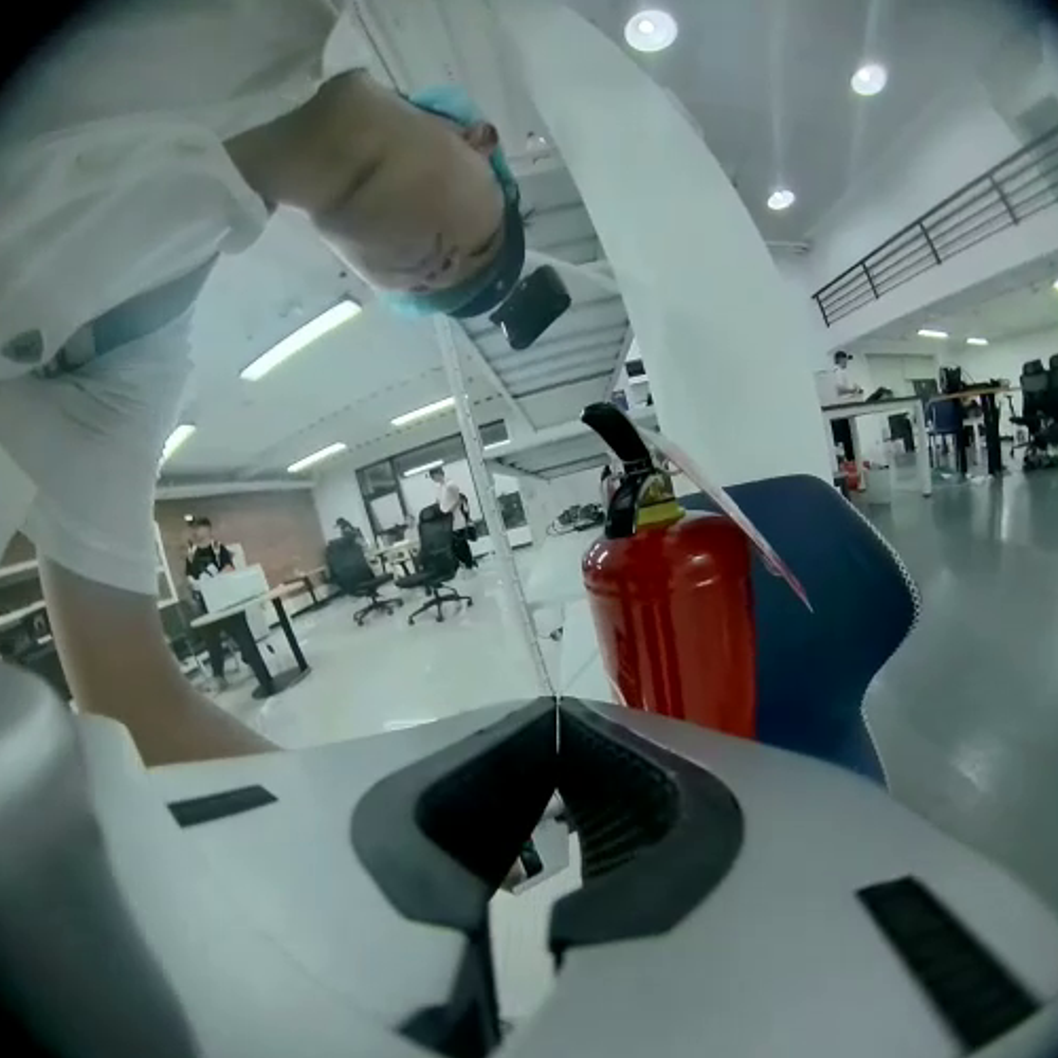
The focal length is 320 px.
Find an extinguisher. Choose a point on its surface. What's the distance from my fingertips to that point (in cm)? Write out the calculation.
Where the fingertips would meet: pixel (542, 694), depth ≈ 10.7 cm
Extinguisher: pixel (665, 572), depth ≈ 18.7 cm
Forward = object depth - fingertip depth = 18.7 - 10.7 = 8.0 cm
Right of the fingertips ≈ 6.9 cm
Down from the fingertips ≈ -3.6 cm
Total distance = sqrt(forward^2 + right^2 + down^2) = sqrt(8.0^2 + 6.9^2 + (-3.6)^2) = 11.2 cm
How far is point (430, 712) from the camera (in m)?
1.47
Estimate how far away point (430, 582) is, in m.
2.82
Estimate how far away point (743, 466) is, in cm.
48.0
